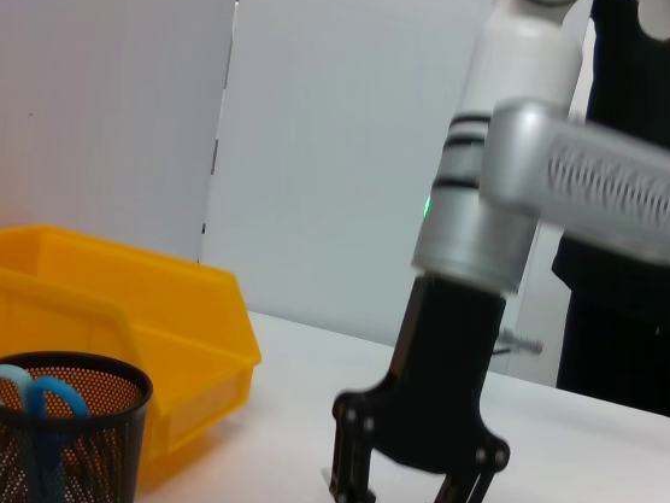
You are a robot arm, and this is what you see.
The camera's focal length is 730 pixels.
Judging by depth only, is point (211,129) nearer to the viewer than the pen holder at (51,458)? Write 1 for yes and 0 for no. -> 0
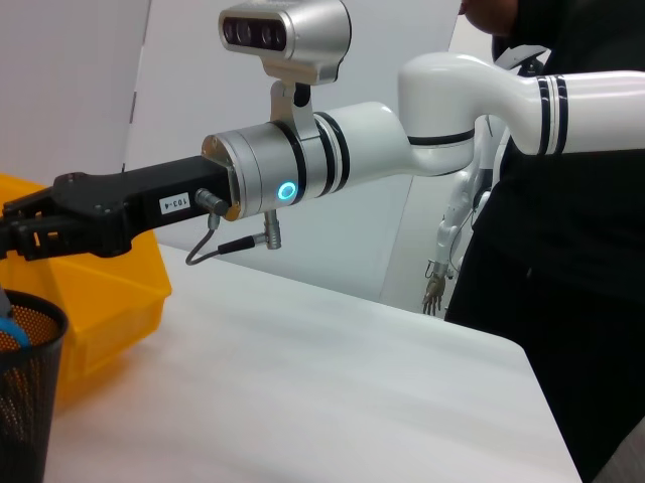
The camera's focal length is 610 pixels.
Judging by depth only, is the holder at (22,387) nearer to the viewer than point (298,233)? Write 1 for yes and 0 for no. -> 1
